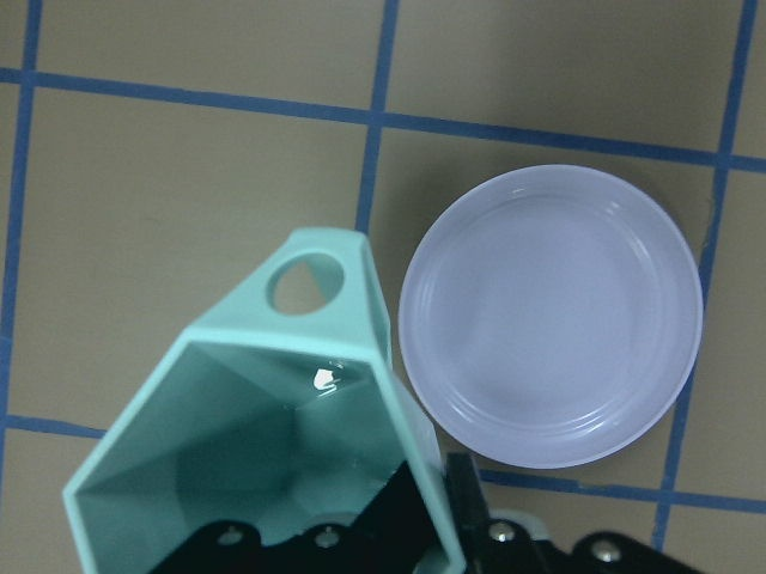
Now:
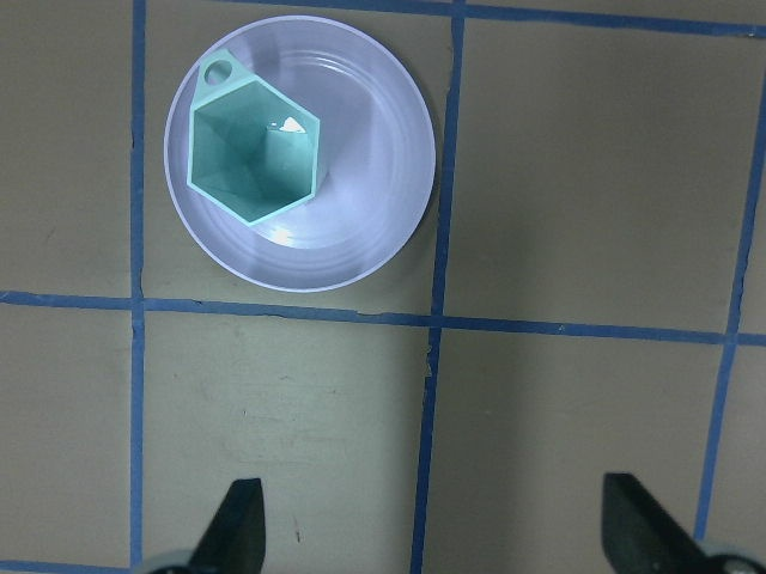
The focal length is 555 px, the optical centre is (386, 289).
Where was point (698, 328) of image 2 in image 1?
out of view
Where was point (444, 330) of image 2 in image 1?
[674, 507]
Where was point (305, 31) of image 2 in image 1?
[563, 178]
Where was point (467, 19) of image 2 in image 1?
[731, 171]
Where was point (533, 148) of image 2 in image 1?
out of view
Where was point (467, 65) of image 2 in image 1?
[727, 220]
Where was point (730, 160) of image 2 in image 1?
out of view
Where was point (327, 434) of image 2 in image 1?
out of view
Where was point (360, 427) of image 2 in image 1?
out of view
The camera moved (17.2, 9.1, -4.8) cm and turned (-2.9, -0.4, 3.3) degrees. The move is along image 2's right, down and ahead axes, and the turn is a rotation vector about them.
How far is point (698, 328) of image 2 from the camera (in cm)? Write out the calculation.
In image 1: out of view, so can't triangulate
Depth: about 45.3 cm
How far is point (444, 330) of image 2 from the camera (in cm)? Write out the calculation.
In image 1: (674, 507)
Lens distortion: small
With the camera's turn undone = (674, 507) rotated by (2.9, 0.4, -3.3) degrees = (685, 459)
Shift in x = 685 - 444 = 241 px
Pixels from centre = 685 - 386 = 299 px
Depth = (focal length * move right - pixels from centre * move ahead) / shift = (555 * 17.2 - 299 * (-4.8)) / 241 = (9546 - (-1435.2)) / 241 = 10981.2 / 241 = 45.6 cm
